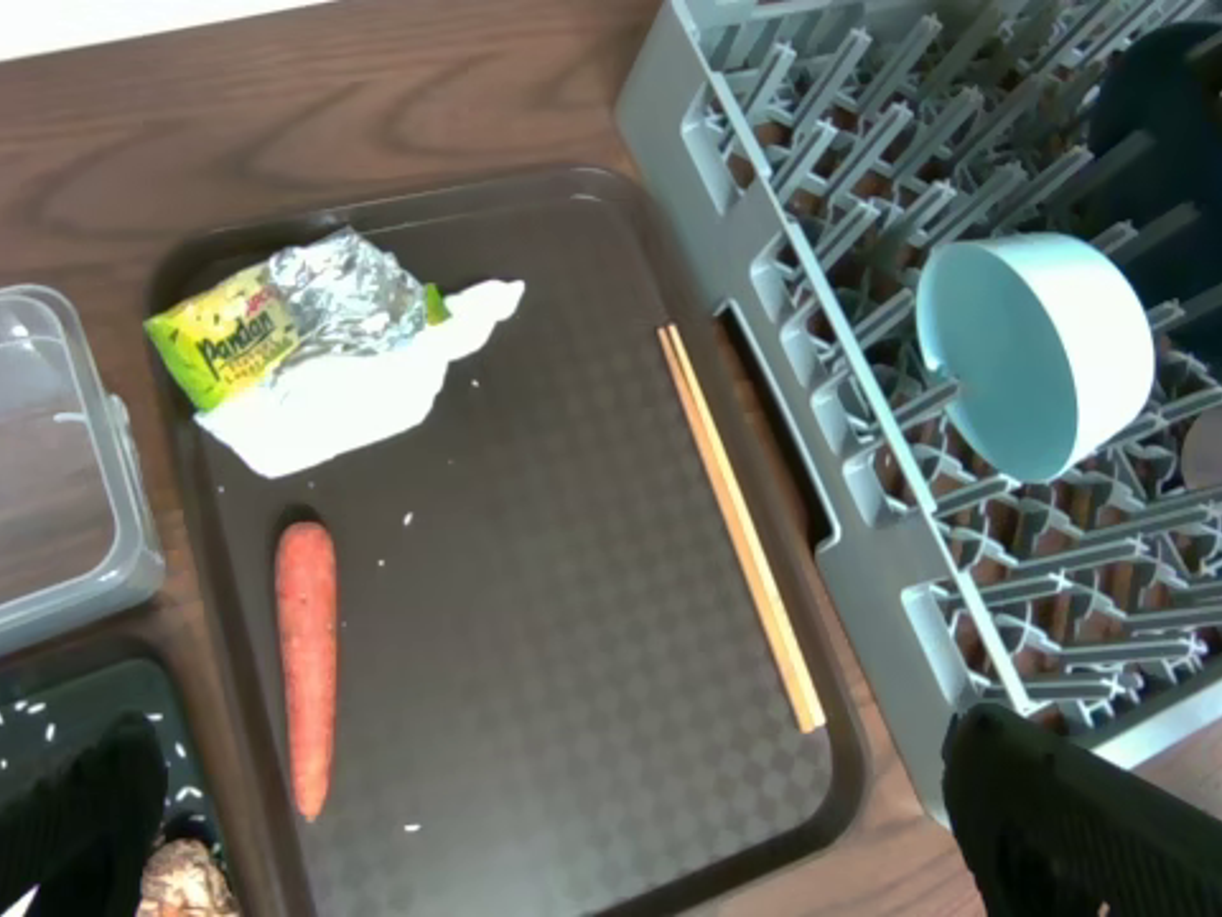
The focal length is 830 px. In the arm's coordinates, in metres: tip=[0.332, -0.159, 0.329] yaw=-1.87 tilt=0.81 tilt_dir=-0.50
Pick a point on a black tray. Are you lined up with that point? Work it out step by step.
Black tray: pixel (581, 773)
Going straight down, the gripper lands at: (410, 741)
Gap right in the image: about 0.086 m
Gap up in the image: about -0.013 m
Image right, in the arm's axes = (cos(yaw), sin(yaw)) = (cos(-1.87), sin(-1.87)) = (-0.295, -0.956)
Image up, in the arm's axes = (-sin(yaw), cos(yaw)) = (0.956, -0.295)
Move = gap right * image right + gap up * image up = 0.086 * (-0.295, -0.956) + (-0.013) * (0.956, -0.295) = (-0.038, -0.078) m
Target = tip + move = (0.332, -0.159) + (-0.038, -0.078) = (0.294, -0.237) m
Length of the move = sqrt((-0.038)^2 + (-0.078)^2) = 0.087 m
Lined up (within 0.02 m)? 0.087 >= 0.02, so no
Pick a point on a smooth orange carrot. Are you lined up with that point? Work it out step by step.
Smooth orange carrot: pixel (304, 564)
Going straight down, the gripper lands at: (410, 741)
Gap right in the image: about -0.056 m
Gap up in the image: about 0.079 m
Image right, in the arm's axes = (cos(yaw), sin(yaw)) = (cos(-1.87), sin(-1.87)) = (-0.295, -0.956)
Image up, in the arm's axes = (-sin(yaw), cos(yaw)) = (0.956, -0.295)
Move = gap right * image right + gap up * image up = -0.056 * (-0.295, -0.956) + 0.079 * (0.956, -0.295) = (0.092, 0.030) m
Target = tip + move = (0.332, -0.159) + (0.092, 0.030) = (0.424, -0.129) m
Length of the move = sqrt(0.092^2 + 0.030^2) = 0.097 m
Lined up (within 0.02 m)? 0.097 >= 0.02, so no
